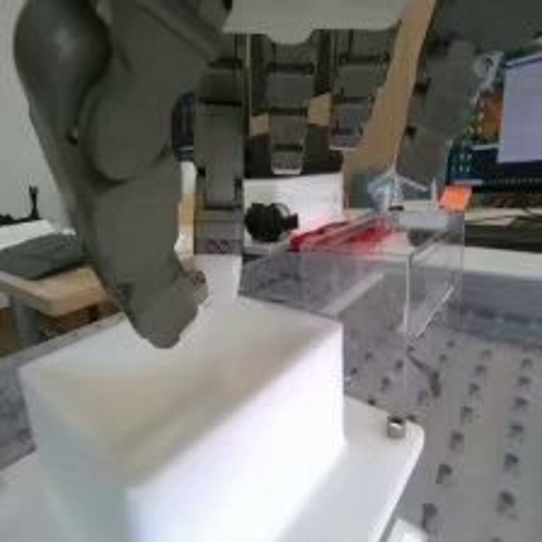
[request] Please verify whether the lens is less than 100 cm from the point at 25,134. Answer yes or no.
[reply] no
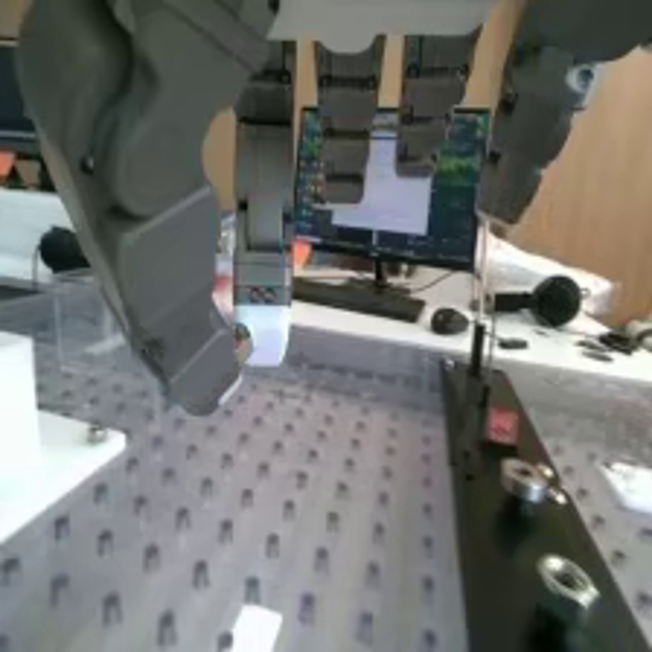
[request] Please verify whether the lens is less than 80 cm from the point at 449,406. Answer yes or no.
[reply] yes
